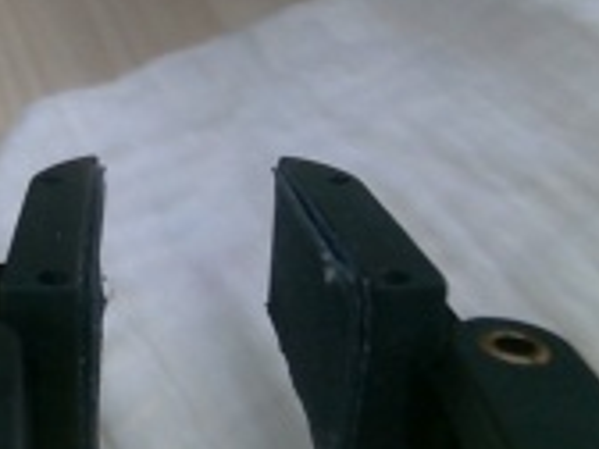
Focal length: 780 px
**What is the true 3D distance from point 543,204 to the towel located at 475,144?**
0.017 meters

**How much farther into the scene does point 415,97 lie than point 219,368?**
0.027 meters

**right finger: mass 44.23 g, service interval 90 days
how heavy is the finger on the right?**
44.23 g

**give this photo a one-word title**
gripper

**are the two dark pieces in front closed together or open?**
open, with a gap between

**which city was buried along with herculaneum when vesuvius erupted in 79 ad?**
pompeii

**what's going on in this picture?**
two dark gripper fingers are held apart over a white cloth, with a bit of light wood-look surface in the top left corner.

